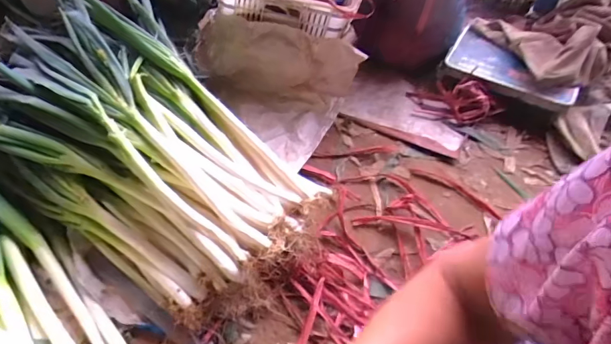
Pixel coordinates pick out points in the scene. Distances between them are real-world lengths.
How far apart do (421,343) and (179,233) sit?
0.539 metres

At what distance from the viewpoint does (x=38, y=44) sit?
0.816 m

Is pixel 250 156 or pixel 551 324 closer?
pixel 551 324

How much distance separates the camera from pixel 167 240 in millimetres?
740

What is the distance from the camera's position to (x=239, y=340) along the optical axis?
0.732m

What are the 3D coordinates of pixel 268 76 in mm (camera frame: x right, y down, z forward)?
(-103, -262, 1039)

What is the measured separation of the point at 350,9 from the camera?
894 mm

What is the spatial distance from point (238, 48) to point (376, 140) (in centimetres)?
43.3

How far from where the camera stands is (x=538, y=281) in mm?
252

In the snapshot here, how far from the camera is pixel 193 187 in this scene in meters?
0.733

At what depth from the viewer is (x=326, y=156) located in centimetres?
97.6

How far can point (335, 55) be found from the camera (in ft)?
3.211

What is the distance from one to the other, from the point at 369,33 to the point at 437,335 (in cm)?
90.5

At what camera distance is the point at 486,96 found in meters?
1.073

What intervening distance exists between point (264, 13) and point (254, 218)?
0.534 meters

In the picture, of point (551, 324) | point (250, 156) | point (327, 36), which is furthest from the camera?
point (327, 36)

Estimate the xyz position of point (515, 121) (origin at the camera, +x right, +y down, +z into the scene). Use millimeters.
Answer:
(547, -137, 1085)

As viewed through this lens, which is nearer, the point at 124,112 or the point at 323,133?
the point at 124,112

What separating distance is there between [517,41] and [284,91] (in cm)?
65.3

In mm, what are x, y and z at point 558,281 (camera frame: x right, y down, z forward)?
(132, 57, 226)

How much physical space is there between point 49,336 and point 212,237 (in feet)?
1.083

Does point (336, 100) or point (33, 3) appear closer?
point (336, 100)

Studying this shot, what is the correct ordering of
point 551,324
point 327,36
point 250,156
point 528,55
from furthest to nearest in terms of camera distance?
point 528,55 → point 327,36 → point 250,156 → point 551,324
